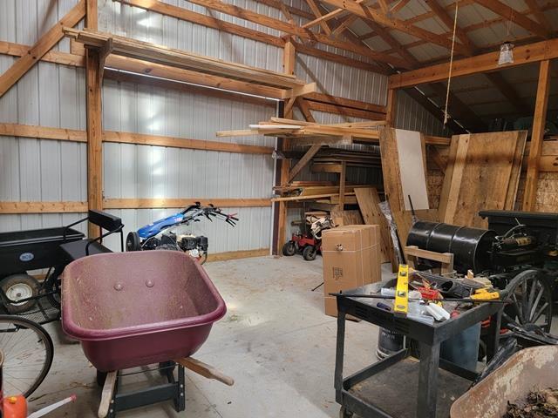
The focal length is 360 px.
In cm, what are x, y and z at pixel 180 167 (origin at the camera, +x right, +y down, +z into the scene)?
(-132, -56, 484)

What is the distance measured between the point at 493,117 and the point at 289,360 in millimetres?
6941

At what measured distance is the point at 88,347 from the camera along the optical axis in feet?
4.79

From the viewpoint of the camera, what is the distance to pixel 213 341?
9.36 ft

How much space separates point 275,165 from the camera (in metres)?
5.71

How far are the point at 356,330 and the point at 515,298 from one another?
1.24 m

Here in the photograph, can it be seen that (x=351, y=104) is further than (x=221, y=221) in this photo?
Yes

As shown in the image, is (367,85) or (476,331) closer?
(476,331)

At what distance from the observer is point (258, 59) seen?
17.4 ft

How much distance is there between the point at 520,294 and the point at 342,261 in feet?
4.67

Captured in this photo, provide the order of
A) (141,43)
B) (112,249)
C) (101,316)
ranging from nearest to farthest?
(101,316), (141,43), (112,249)

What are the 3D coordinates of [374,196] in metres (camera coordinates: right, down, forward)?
(1.66, -0.22, 6.23)

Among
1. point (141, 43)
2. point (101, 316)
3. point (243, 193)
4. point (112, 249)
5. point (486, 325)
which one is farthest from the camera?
point (243, 193)

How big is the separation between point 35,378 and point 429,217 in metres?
5.15

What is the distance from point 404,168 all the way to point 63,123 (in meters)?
4.41

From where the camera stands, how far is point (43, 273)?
161 inches

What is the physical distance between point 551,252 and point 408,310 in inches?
86.1

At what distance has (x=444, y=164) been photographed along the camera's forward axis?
611cm

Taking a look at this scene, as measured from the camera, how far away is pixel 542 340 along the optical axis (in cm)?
195

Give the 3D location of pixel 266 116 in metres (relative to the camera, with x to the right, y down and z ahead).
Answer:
(-0.19, -1.43, 5.53)

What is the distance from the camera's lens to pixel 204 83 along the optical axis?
4.75 meters

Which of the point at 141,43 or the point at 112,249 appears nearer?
the point at 141,43

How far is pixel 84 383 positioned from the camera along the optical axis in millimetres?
2223
